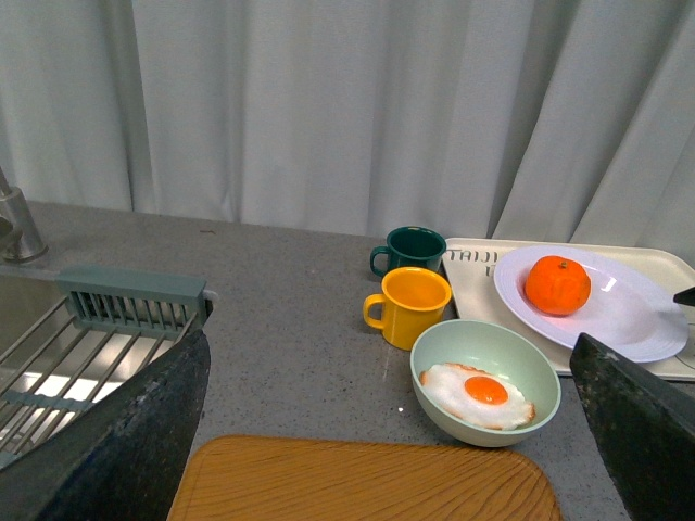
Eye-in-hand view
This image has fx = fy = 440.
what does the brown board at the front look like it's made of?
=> wood
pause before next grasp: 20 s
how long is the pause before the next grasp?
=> 20 s
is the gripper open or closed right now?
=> The gripper is open.
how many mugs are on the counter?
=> two
Estimate the true distance between the spot at <127, 360> and the sink rack near <131, 299>.
=> 8.3 cm
please estimate depth for the sink rack near <131, 299>
=> 57.0 cm
